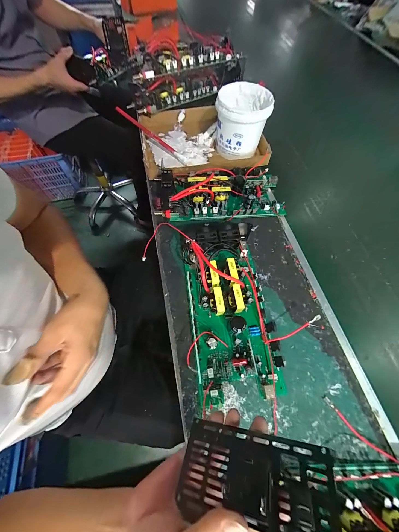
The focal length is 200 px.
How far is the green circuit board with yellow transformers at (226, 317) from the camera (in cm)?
33.3
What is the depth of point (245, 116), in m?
0.434
